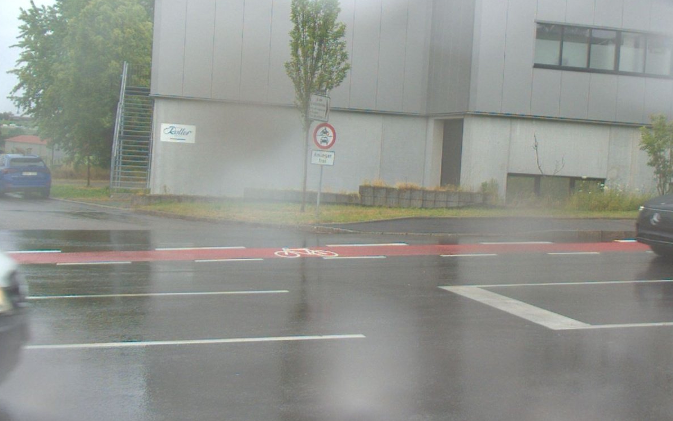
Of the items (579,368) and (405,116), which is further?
(405,116)

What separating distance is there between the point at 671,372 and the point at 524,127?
74.8 ft

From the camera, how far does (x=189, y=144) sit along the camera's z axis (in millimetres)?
32565

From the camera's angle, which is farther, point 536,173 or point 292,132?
point 292,132

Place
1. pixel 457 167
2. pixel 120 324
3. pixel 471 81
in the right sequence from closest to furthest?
pixel 120 324
pixel 471 81
pixel 457 167

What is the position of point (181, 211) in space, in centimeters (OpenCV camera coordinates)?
(-409, 1, 2418)

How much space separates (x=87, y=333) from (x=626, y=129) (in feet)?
82.7

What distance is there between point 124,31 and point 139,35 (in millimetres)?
1176

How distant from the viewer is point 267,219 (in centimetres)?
2131

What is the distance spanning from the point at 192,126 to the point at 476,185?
34.0 feet

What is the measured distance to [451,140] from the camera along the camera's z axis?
32.7 meters

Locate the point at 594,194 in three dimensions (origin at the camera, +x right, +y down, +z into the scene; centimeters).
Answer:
(725, -43, 2543)

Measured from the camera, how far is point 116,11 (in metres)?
69.9

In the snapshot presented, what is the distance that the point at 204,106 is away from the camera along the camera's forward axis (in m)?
32.5

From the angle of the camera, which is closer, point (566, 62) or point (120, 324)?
point (120, 324)

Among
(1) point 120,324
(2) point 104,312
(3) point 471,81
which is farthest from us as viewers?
(3) point 471,81

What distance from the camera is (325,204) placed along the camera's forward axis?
27.9 metres

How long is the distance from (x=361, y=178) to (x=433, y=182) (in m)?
2.69

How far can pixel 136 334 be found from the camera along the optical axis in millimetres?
8126

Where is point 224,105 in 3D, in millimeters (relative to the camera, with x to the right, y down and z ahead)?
(-4001, -3565, 32674)

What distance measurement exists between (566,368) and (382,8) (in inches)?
1071

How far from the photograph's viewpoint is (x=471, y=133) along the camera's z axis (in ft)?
95.8

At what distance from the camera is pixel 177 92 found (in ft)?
106
